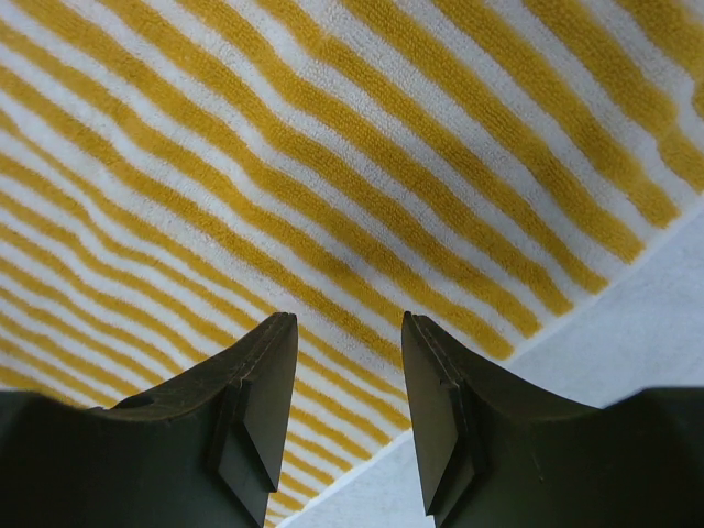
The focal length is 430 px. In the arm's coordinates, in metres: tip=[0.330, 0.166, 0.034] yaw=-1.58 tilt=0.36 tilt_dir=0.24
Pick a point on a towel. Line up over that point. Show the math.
Towel: at (343, 164)
Going straight down, the gripper lands at: (347, 281)
Gap right in the picture ≈ -0.002 m
Gap up in the picture ≈ 0.046 m
Picture right, in the arm's axes = (cos(yaw), sin(yaw)) = (cos(-1.58), sin(-1.58)) = (-0.009, -1.000)
Picture up, in the arm's axes = (-sin(yaw), cos(yaw)) = (1.000, -0.009)
Move = gap right · picture right + gap up · picture up = -0.002 · (-0.009, -1.000) + 0.046 · (1.000, -0.009) = (0.046, 0.002) m
Goal = tip + move = (0.330, 0.166) + (0.046, 0.002) = (0.376, 0.168) m
Distance to move = √(0.046² + 0.002²) = 0.046 m
Lined up before moving (within 0.02 m)? 0.046 ≥ 0.02, so no
